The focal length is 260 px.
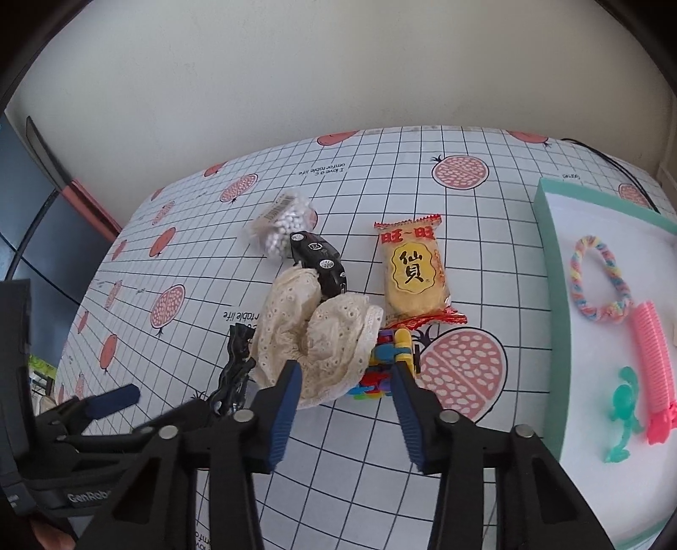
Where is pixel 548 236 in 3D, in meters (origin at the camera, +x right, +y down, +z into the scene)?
(0.158, -0.048, 0.151)

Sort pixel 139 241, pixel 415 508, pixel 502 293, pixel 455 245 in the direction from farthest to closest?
pixel 139 241
pixel 455 245
pixel 502 293
pixel 415 508

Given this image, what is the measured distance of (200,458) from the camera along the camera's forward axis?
0.06 meters

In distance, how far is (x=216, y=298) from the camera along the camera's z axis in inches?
9.81

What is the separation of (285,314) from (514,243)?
0.607ft

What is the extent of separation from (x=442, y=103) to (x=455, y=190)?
0.782 ft

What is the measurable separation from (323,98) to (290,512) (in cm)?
55.6

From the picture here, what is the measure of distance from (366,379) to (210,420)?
0.10m

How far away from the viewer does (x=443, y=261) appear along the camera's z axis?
0.623 ft

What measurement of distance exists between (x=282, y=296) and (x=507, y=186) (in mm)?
239

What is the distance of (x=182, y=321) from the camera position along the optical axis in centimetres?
25.1

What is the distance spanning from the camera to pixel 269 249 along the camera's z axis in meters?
0.22

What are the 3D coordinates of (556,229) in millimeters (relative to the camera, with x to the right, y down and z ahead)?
(153, -50, 136)

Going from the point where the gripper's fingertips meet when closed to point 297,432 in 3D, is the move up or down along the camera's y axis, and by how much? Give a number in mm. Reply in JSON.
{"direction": "down", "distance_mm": 54}

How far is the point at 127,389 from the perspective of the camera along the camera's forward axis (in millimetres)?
156

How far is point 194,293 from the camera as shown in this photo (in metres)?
0.27

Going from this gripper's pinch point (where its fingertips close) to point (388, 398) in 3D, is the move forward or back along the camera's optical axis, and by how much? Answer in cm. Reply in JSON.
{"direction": "forward", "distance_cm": 2.4}

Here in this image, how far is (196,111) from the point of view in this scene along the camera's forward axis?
1.371 ft

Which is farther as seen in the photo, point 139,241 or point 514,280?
point 139,241

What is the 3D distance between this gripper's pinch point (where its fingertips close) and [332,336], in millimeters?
19

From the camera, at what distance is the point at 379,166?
278 mm

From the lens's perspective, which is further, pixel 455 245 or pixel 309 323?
pixel 455 245

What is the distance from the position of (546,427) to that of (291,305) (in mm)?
177

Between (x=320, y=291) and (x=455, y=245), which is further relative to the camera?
(x=455, y=245)

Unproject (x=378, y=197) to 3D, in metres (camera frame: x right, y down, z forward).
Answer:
(0.036, -0.103, 0.249)

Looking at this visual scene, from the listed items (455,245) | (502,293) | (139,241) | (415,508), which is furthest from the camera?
(139,241)

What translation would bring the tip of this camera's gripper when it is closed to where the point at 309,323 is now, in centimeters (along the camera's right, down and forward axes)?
(-2.0, -2.3, 1.6)
